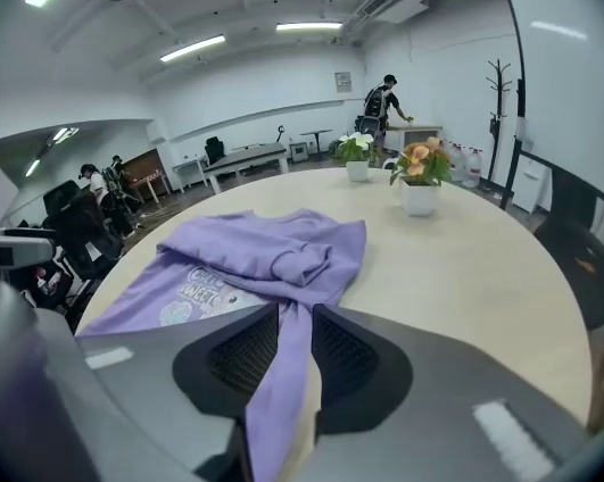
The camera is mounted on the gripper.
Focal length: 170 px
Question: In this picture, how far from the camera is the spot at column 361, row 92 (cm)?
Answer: Maybe 354.2 cm.

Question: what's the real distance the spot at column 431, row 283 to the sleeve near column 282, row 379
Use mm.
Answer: Around 206 mm, point to point.

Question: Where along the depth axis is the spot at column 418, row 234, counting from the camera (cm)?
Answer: Maybe 27.3 cm.

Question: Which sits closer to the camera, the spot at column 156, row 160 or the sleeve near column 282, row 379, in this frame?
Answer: The sleeve near column 282, row 379, I think.

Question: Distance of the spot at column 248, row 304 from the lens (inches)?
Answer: That's 8.3 in.

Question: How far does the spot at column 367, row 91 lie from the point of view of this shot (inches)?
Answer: Somewhere near 135.0 in.

